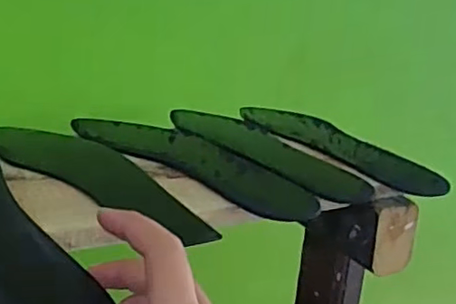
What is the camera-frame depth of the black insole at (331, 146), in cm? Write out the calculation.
Edges: (251, 106), (444, 195)
Real size parallel to the image plane ~ 18.3 cm
Size in the image = sqrt((444 - 251)**2 + (195 - 106)**2) = 213 px
Focal length ~ 600 px
Distance from the camera = focal length * real size / size in the image = 600 * 18.3 / 213 = 51.5 cm
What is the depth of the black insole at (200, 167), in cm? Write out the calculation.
Edges: (83, 119), (309, 219)
Real size parallel to the image plane ~ 17.9 cm
Size in the image = sqrt((309 - 83)**2 + (219 - 119)**2) = 247 px
Distance from the camera = focal length * real size / size in the image = 600 * 17.9 / 247 = 43.5 cm
